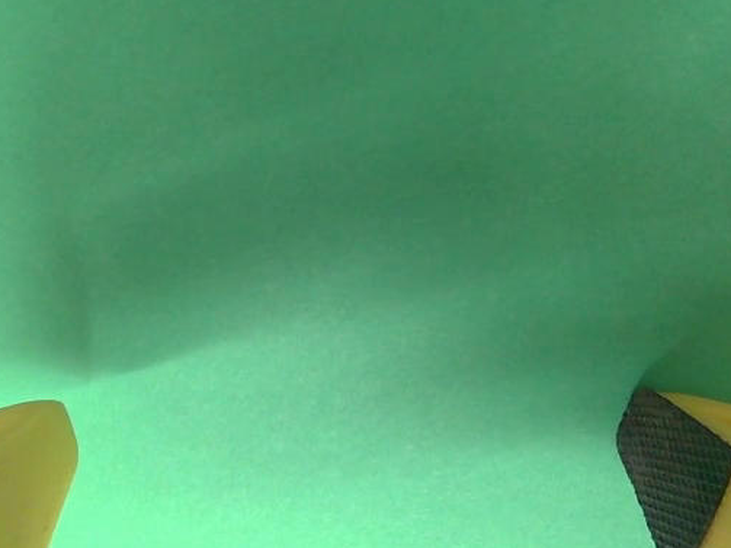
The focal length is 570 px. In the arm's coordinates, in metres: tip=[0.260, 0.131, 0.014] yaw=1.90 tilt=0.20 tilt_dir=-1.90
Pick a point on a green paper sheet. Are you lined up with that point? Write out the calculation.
Green paper sheet: at (334, 173)
Spot straight below the gripper: (359, 398)
Offset right in the image ~ -0.003 m
Offset up in the image ~ 0.040 m
Image right, in the arm's axes = (cos(yaw), sin(yaw)) = (cos(1.90), sin(1.90)) = (-0.323, 0.946)
Image up, in the arm's axes = (-sin(yaw), cos(yaw)) = (-0.946, -0.323)
Move = offset right * image right + offset up * image up = -0.003 * (-0.323, 0.946) + 0.040 * (-0.946, -0.323) = (-0.037, -0.016) m
Target = tip + move = (0.260, 0.131) + (-0.037, -0.016) = (0.223, 0.115) m
Length of the move = sqrt((-0.037)**2 + (-0.016)**2) = 0.040 m
Lined up (within 0.02 m)? 0.040 >= 0.02, so no
